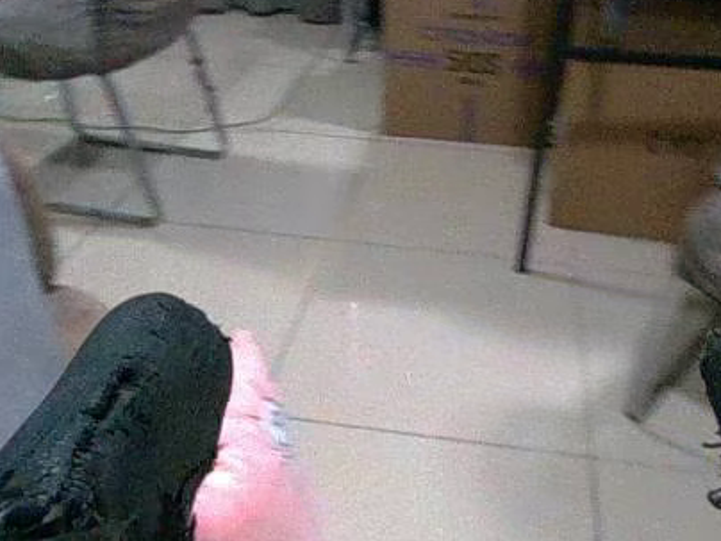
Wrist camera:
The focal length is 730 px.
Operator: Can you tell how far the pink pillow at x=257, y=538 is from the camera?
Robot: 0.691 m
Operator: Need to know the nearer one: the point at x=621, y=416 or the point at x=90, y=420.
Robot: the point at x=90, y=420
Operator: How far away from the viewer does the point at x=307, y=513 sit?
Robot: 0.833 m
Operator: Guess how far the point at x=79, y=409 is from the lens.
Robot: 0.070 m
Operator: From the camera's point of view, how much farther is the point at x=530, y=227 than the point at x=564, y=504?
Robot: 0.398 m
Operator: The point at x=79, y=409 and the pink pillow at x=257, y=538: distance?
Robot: 0.669 m
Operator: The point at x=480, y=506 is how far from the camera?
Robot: 1.012 m
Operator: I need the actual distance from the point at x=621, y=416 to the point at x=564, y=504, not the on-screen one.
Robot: 0.207 m
